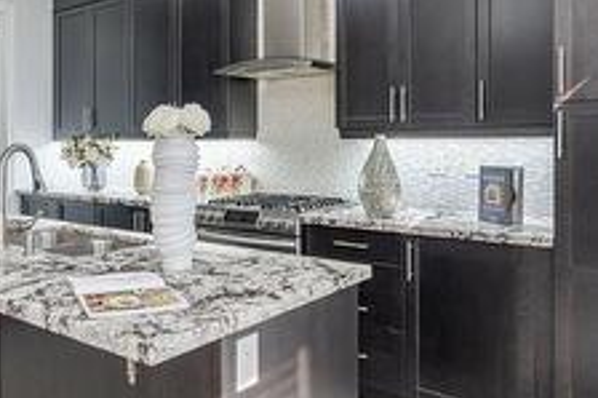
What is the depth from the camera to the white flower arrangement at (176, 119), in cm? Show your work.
Edges: (142, 124), (211, 122)
True span across the view ≈ 21.3 cm
Apparent span = √((211 − 142)² + (124 − 122)²) = 69 px
Focal length ≈ 610 px
Distance from the camera = focal length × true span ÷ apparent span = 610 × 21.3 ÷ 69 = 188.3 cm
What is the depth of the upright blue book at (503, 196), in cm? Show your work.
Edges: (501, 165), (501, 226)
True span across the view ≈ 28.5 cm
Apparent span = 226 − 165 = 61 px
Distance from the camera = focal length × true span ÷ apparent span = 610 × 28.5 ÷ 61 = 285.0 cm
